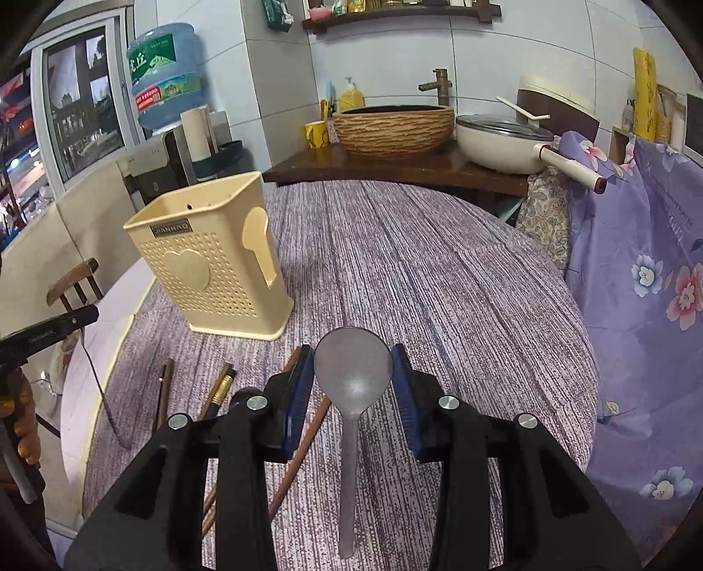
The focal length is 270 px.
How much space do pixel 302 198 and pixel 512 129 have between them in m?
0.519

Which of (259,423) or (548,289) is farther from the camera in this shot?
(548,289)

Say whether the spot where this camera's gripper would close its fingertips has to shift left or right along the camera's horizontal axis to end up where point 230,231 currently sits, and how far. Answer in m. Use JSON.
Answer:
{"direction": "left", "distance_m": 0.091}

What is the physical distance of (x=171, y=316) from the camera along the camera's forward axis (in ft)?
1.029

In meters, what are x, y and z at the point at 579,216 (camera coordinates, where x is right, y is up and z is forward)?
(0.522, 0.153, 0.443)

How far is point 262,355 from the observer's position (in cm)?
25.5

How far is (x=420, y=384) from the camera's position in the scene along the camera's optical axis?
0.084m

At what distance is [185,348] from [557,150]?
79.0cm

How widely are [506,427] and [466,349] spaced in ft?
0.592

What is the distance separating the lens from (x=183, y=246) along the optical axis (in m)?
0.197

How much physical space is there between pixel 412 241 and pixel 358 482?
1.022ft

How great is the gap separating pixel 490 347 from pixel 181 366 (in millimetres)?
326

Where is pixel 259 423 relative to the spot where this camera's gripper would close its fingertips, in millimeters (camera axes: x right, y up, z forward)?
(-28, -4, -61)

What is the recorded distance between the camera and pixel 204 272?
21.5 cm

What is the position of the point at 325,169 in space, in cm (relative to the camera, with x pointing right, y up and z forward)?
(-7.7, 32.2, 71.7)

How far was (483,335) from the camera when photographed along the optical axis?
0.791 ft

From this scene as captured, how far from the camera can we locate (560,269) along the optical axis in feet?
1.770

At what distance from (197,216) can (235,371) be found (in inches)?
6.01

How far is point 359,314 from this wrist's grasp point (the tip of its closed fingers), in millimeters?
154

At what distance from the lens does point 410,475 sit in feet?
0.510

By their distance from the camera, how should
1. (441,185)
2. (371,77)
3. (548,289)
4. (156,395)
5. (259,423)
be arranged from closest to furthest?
(259,423), (156,395), (548,289), (441,185), (371,77)

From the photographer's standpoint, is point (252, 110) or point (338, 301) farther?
point (252, 110)

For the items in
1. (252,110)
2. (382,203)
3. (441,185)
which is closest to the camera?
(382,203)

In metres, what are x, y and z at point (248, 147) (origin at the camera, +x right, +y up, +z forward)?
(-0.368, 0.483, 0.825)

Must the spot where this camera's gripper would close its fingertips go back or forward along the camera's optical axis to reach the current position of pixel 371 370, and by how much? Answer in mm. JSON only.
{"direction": "back", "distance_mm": 20}

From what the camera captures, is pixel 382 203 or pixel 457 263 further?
pixel 382 203

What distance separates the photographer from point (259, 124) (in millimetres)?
754
